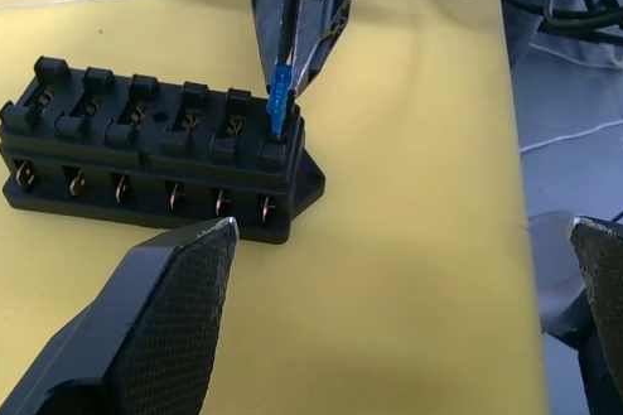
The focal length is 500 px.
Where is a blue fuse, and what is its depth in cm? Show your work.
Location: (279, 91)
Edge pixels: (272, 133), (283, 64)
Size in the image = sqrt((283 - 272)^2 + (133 - 64)^2) = 70 px
Actual size: about 2.2 cm
Distance = focal length * actual size / size in the image = 500 * 2.2 / 70 = 15.7 cm
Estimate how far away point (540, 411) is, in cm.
15.7
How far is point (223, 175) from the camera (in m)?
0.15
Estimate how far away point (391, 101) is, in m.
0.24
